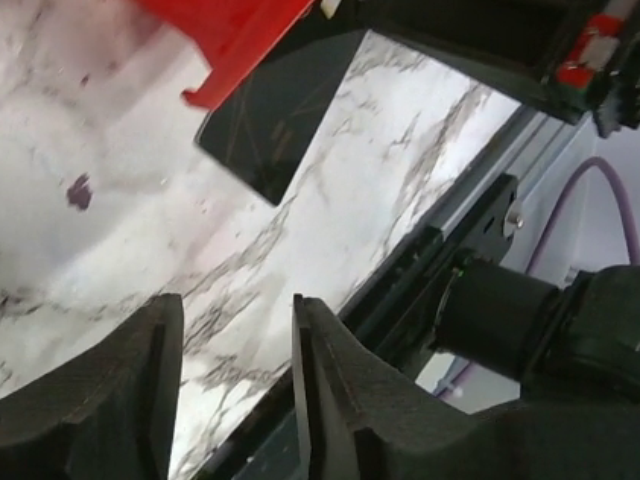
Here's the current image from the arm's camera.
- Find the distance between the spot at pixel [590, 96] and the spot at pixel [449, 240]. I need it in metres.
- Roughly 0.213 metres in a straight line.
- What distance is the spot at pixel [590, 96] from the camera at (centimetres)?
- The depth is 17.5 centimetres.
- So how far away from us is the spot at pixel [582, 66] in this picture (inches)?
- I'd say 6.6 inches.
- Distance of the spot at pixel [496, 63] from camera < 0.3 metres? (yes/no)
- Yes.
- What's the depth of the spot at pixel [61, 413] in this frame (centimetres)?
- Close to 7.4 centimetres.
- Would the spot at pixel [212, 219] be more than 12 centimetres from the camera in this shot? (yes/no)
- Yes.
